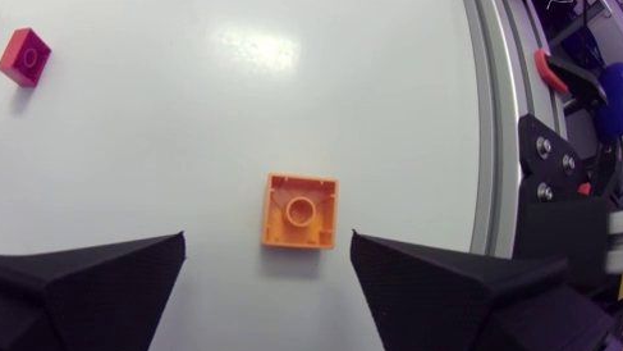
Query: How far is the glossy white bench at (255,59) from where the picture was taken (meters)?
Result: 0.159
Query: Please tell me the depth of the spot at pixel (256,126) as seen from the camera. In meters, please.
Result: 0.152
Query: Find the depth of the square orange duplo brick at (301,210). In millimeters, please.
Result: 132
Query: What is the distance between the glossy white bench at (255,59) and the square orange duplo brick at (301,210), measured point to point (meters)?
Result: 0.093
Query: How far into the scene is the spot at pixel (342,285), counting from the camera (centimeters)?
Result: 14.7
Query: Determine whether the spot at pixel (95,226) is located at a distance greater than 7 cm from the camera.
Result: Yes.
